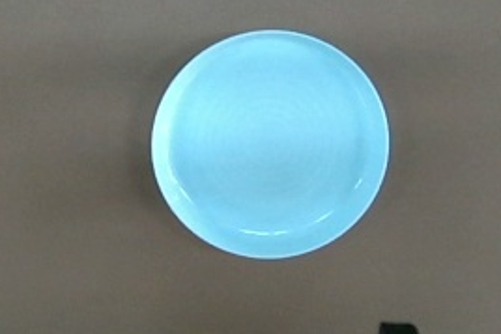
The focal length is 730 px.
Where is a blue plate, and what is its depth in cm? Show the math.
Pixel: (271, 133)
Edge pixels: (152, 144), (387, 144)
Size in pixels = 387 - 152 = 235 px
Actual size ~ 18.4 cm
Depth = focal length * actual size / size in pixels = 730 * 18.4 / 235 = 57.2 cm
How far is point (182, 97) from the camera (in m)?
0.56
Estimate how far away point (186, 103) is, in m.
0.57
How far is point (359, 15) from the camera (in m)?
0.56
